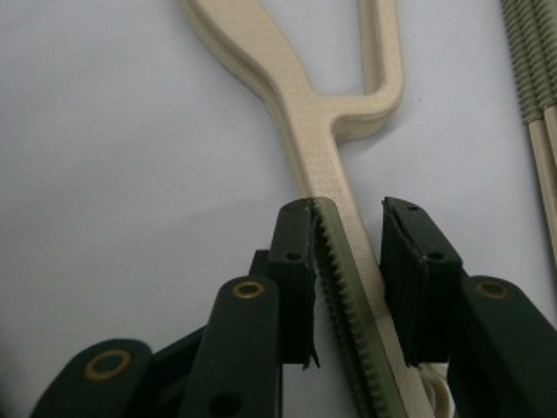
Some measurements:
Compute the depth of the point at x=195, y=197 in camera coordinates. -> 11.5 centimeters or so.
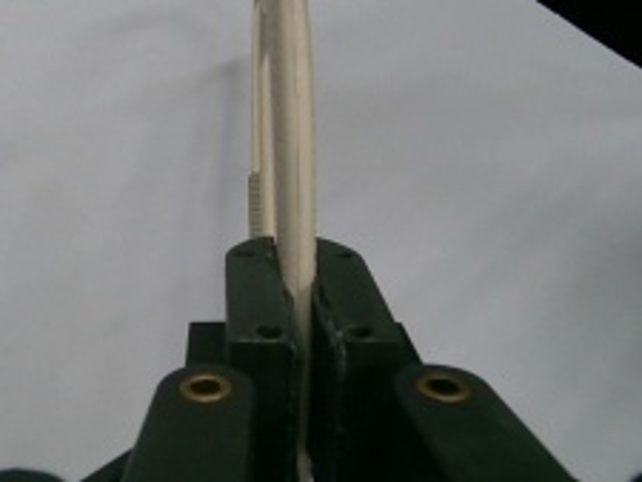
Compute the depth of the point at x=492, y=12 in camera coordinates. -> 47.6 centimeters or so.
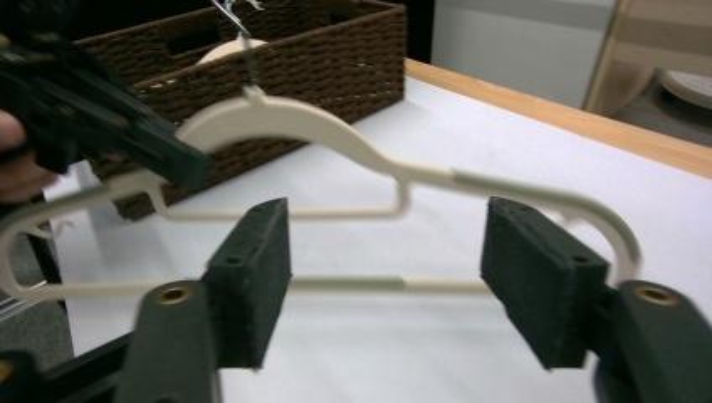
Compute the depth of the point at x=36, y=101 in camera coordinates. -> 17.4 centimeters or so.
